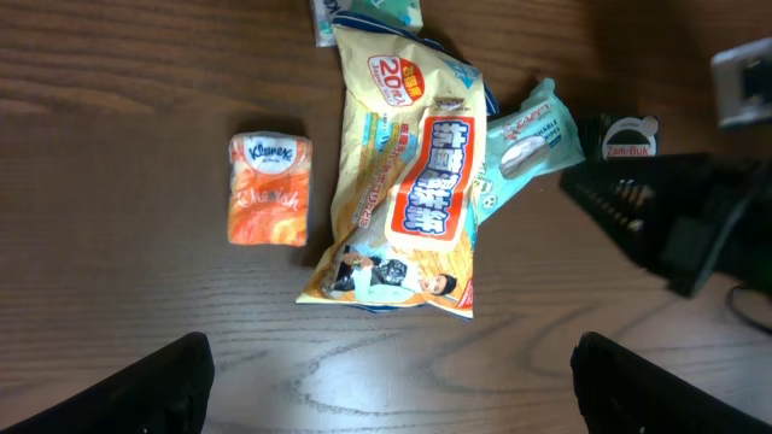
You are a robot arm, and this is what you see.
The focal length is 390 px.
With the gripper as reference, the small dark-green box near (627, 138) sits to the right.
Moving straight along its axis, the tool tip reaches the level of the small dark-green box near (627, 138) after 25 centimetres.
